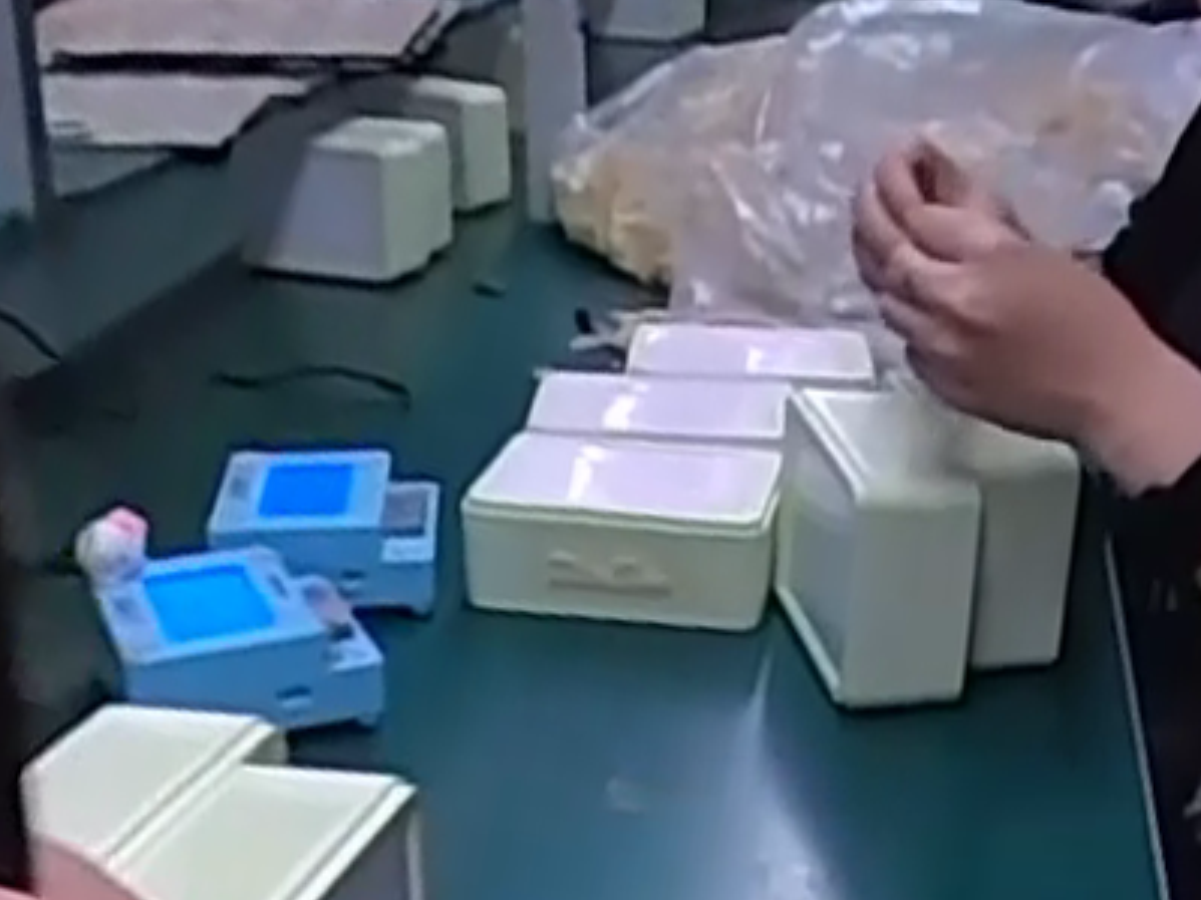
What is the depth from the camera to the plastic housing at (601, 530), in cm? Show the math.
Opposite edges: (462, 520), (774, 542)
Real span across the view ~ 15.3 cm
Span in the image = sqrt((774 - 462)**2 + (542 - 520)**2) = 313 px
Focal length ~ 2010 px
Depth = focal length * real span / span in the image = 2010 * 15.3 / 313 = 98.3 cm
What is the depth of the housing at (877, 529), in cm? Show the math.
Opposite edges: (887, 390), (869, 708)
Real span across the view ~ 14.2 cm
Span in the image = sqrt((887 - 869)**2 + (708 - 390)**2) = 319 px
Depth = focal length * real span / span in the image = 2010 * 14.2 / 319 = 89.5 cm
